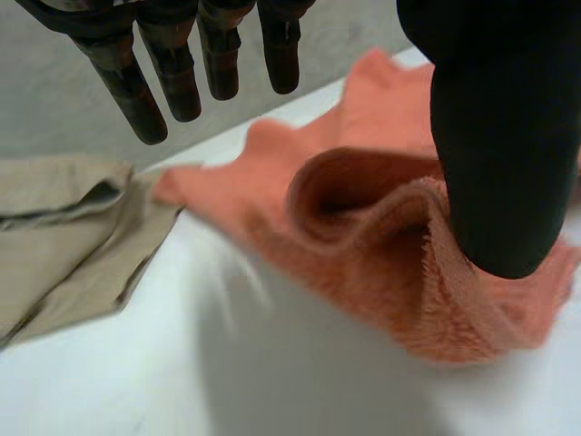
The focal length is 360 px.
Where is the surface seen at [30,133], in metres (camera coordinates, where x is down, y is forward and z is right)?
(-0.143, 0.579, -0.428)

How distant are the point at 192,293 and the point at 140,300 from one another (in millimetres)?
45

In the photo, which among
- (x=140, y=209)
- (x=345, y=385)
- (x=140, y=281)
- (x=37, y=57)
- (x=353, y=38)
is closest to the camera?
(x=345, y=385)

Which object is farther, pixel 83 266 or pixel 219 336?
pixel 83 266

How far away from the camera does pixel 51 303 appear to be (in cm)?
27.9

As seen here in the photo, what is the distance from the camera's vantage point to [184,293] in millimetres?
241

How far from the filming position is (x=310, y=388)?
0.500ft

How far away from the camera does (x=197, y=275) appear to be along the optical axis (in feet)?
0.838

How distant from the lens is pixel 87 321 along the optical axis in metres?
0.250

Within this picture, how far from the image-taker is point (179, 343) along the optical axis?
20.0 cm

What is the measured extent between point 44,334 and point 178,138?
1.547ft

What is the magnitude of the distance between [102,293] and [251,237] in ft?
0.398

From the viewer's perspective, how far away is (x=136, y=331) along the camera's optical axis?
0.223 meters

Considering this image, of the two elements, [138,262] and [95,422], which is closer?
[95,422]

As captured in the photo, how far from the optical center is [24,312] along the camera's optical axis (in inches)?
10.48

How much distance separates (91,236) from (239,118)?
0.429 metres

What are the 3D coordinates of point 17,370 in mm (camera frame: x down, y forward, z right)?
(98, 231, -179)
